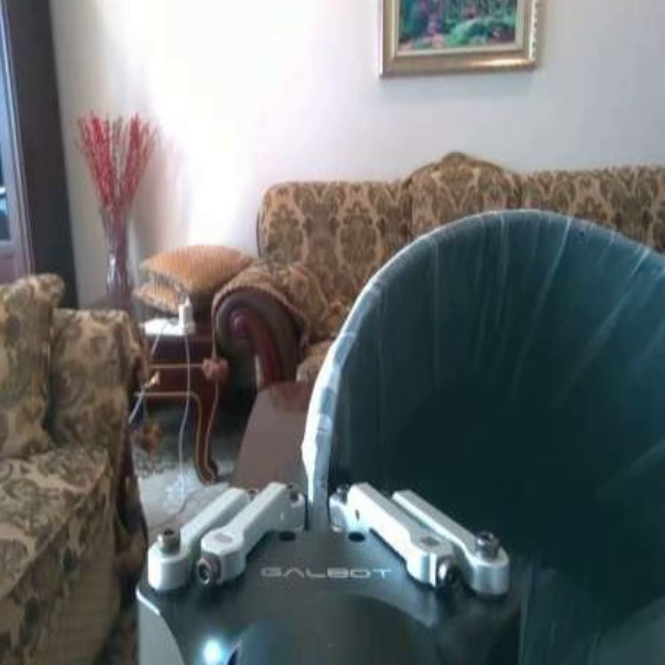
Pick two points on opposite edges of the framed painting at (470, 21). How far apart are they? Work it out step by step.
Real span ≈ 79.3 cm
Opposite edges: (381, 21), (536, 21)
Span in pixels = 536 - 381 = 155 px
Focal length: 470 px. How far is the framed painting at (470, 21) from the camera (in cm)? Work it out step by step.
Distance = focal length · real span / span in pixels = 470 · 79.3 / 155 = 240.5 cm
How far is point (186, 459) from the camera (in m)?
2.134
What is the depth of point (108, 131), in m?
2.480
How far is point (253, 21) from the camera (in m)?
2.541
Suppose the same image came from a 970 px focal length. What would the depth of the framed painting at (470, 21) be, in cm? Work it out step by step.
Distance = focal length · real span / span in pixels = 970 · 79.3 / 155 = 496.3 cm
